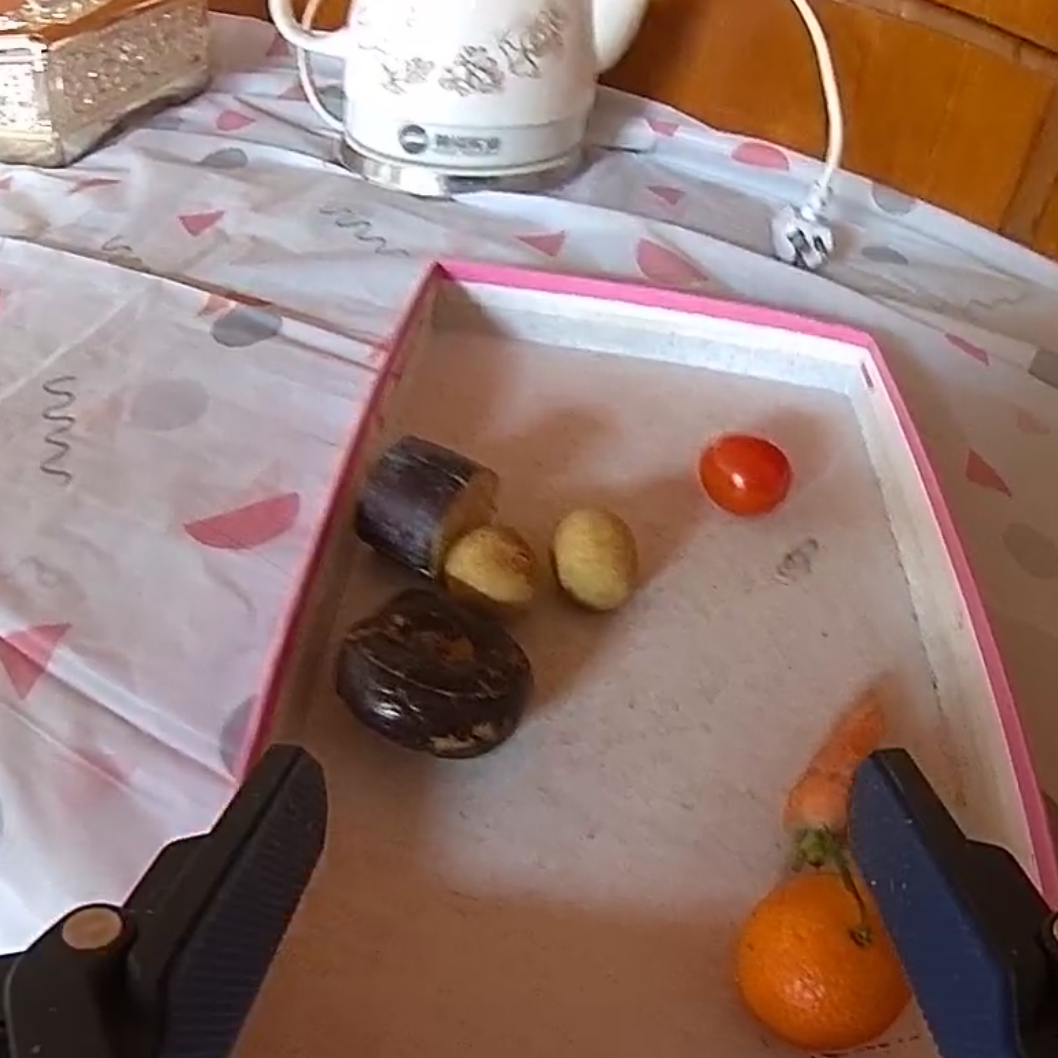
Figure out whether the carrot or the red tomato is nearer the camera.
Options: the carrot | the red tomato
the carrot
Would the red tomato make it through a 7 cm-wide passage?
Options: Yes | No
Yes
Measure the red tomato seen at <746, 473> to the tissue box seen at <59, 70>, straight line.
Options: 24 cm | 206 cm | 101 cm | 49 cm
49 cm
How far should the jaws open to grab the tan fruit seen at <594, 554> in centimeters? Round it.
2 cm.
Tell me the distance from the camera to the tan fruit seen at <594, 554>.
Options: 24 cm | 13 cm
24 cm
